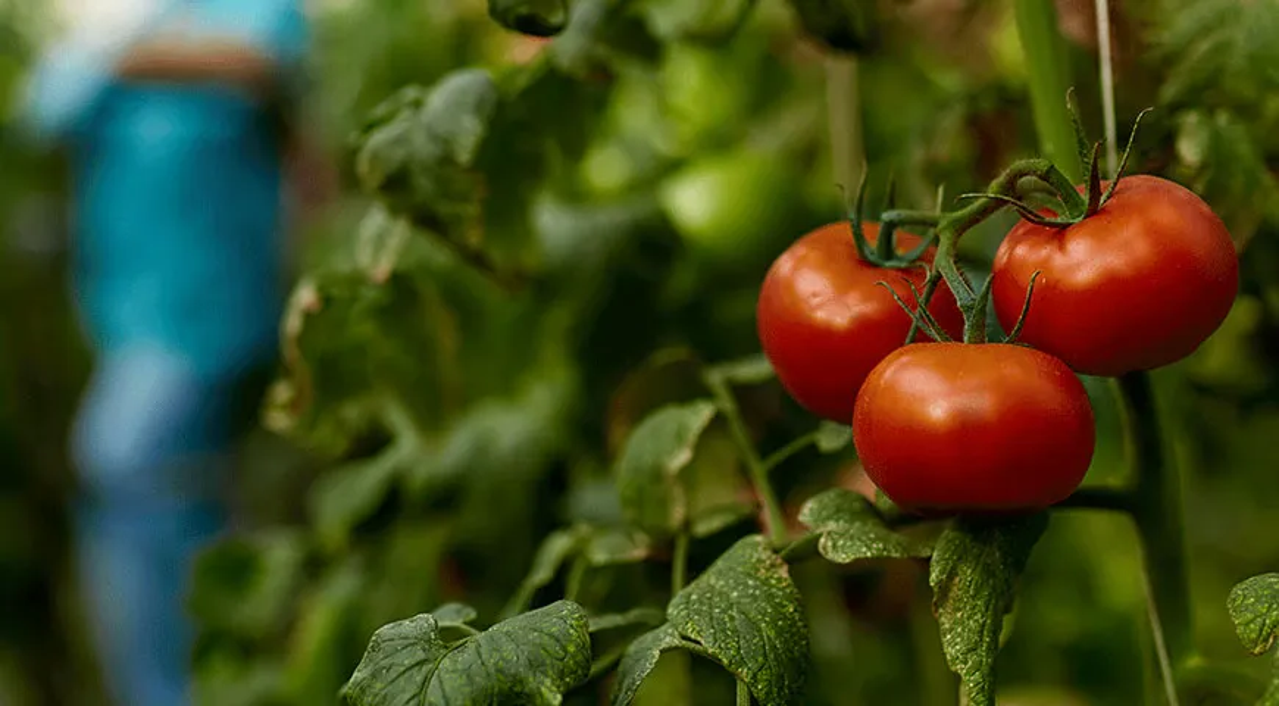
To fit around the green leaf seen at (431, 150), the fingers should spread 0.06 m.
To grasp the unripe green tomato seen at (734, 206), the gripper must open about 0.07 m.
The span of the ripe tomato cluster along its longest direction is 0.14 m.
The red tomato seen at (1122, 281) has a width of 0.07 m.
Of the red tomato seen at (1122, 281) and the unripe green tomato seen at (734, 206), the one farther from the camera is the unripe green tomato.
